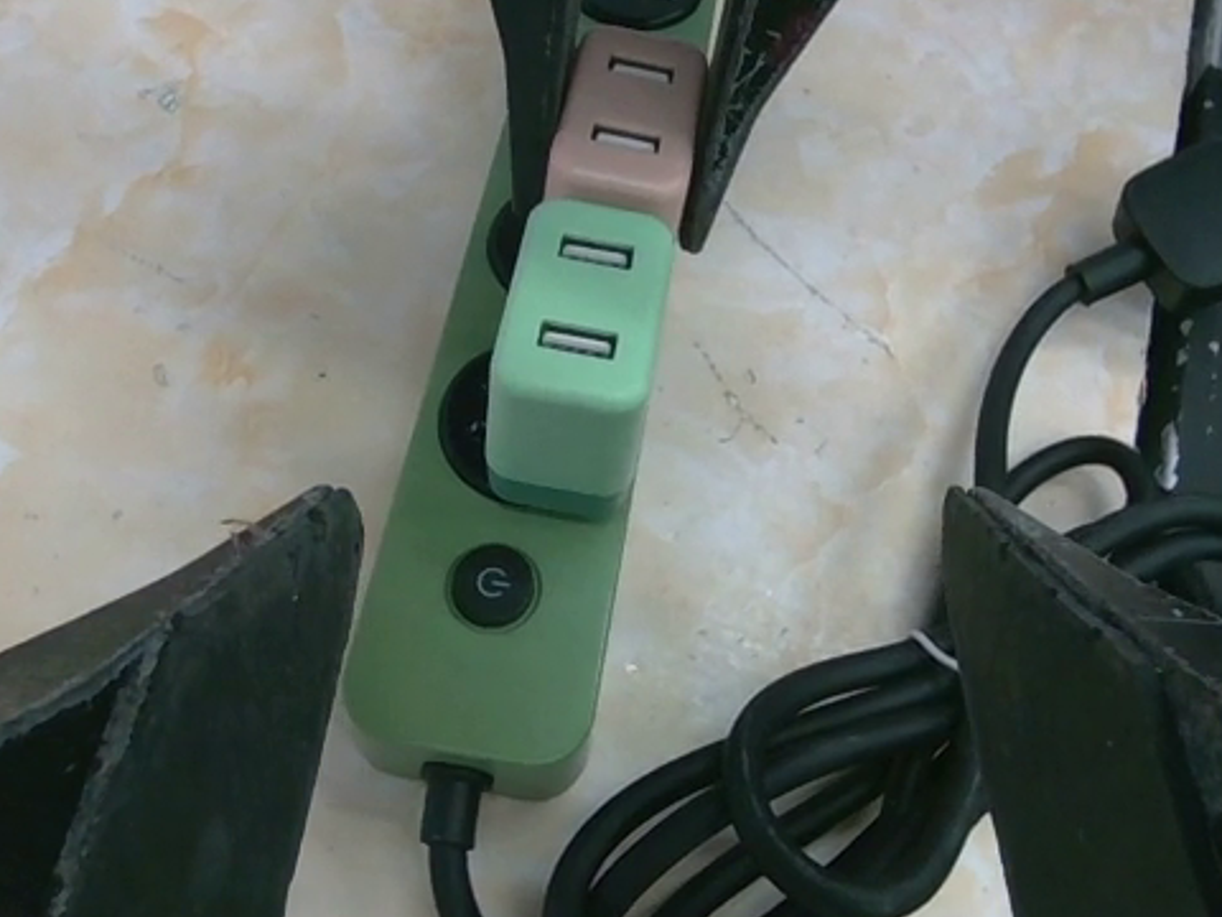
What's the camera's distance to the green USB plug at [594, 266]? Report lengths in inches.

7.3 inches

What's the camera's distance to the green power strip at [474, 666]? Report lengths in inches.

7.8 inches

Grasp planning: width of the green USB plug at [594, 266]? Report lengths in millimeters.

25 millimeters

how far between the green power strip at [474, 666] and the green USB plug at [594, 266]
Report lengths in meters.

0.075 meters

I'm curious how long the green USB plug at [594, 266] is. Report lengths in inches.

2.2 inches

